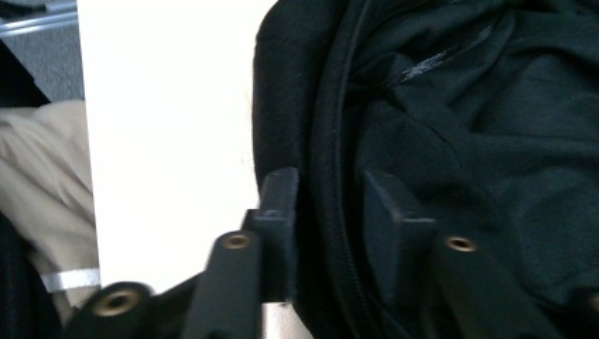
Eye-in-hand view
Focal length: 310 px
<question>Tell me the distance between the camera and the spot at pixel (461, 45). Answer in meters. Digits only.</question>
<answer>0.131</answer>
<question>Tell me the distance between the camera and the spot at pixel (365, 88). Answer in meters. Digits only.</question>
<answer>0.122</answer>
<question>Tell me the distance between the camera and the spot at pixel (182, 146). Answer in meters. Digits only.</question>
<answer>0.147</answer>
